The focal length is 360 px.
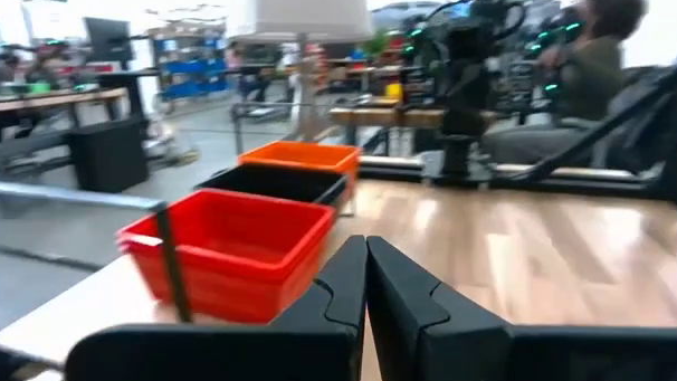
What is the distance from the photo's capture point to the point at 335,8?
55.5 centimetres

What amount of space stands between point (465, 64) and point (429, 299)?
56.0cm

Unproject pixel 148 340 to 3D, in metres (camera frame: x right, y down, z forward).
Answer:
(-0.018, 0.014, 0.034)

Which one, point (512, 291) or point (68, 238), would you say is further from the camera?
point (68, 238)

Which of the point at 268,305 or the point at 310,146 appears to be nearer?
the point at 268,305

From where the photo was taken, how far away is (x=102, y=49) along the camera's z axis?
367.4 centimetres

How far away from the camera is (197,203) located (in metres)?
0.40

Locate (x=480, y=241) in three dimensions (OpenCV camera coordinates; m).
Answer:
(0.204, 0.074, 0.515)

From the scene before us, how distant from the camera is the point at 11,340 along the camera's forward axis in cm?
28.9

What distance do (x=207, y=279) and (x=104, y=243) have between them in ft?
8.06

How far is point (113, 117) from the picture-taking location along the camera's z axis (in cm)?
365.6

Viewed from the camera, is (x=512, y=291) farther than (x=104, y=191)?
No

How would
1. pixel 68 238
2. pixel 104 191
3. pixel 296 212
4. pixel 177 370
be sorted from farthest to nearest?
pixel 104 191, pixel 68 238, pixel 296 212, pixel 177 370

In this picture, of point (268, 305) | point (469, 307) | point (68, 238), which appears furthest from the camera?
point (68, 238)

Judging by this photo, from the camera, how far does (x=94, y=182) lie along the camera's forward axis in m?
3.05

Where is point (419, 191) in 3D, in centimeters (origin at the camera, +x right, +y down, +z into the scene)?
(15.9, 0.2, 71.0)

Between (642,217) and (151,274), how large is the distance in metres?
0.71

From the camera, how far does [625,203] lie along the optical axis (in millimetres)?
629

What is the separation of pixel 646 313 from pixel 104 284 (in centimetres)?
55.9

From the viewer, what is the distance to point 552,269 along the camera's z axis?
1.457ft

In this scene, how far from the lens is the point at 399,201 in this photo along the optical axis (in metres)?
0.66

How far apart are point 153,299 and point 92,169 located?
327.7 cm

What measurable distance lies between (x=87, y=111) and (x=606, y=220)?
431.6 cm
